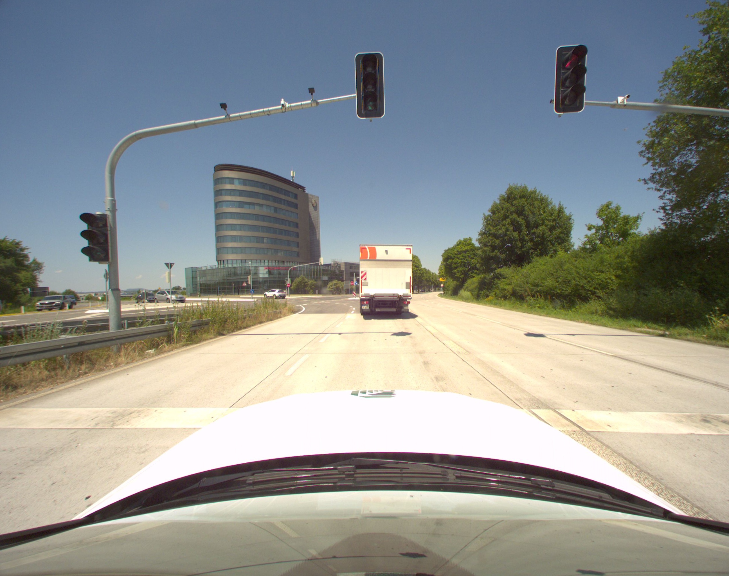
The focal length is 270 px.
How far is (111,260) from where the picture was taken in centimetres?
655

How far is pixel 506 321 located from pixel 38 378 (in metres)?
14.6

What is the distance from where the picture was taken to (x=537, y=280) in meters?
20.8

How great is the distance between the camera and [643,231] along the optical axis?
17.3m

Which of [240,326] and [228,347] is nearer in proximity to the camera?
[228,347]

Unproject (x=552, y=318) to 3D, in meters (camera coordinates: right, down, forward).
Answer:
(9.43, 1.64, 14.06)

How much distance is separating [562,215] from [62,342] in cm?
3761

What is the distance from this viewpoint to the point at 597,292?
55.6 feet

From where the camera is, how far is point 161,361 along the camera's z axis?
19.4ft

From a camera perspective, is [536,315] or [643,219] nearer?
[536,315]

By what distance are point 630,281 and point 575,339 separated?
10.3 m

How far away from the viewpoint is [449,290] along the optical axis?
71406mm

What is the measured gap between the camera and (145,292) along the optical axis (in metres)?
29.9

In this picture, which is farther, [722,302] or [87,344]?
[722,302]

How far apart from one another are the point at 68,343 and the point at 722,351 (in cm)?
1451

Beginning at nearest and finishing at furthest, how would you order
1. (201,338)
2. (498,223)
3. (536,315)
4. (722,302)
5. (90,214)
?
(90,214)
(201,338)
(722,302)
(536,315)
(498,223)

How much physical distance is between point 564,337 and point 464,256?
1778 inches

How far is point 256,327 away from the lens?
11.2 meters

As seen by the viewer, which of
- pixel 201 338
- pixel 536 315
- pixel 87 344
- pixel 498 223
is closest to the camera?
pixel 87 344

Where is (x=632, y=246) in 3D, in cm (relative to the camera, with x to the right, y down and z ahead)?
(1597, -238, 1657)

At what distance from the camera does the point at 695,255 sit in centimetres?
1319

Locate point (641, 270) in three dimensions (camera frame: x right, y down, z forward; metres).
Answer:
(15.19, -0.89, 15.23)

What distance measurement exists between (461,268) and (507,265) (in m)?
18.7
